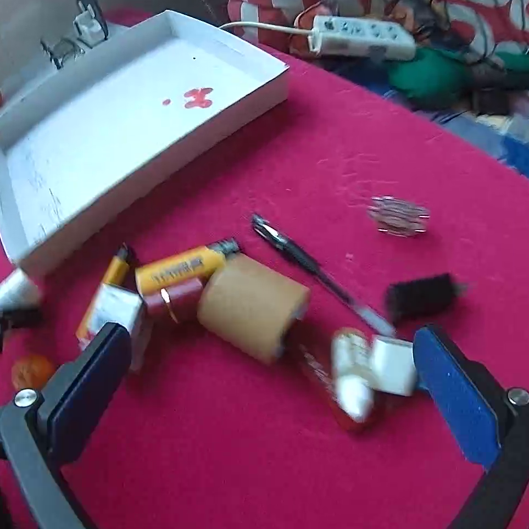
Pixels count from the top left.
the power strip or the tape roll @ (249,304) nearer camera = the tape roll
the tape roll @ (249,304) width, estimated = 5 cm
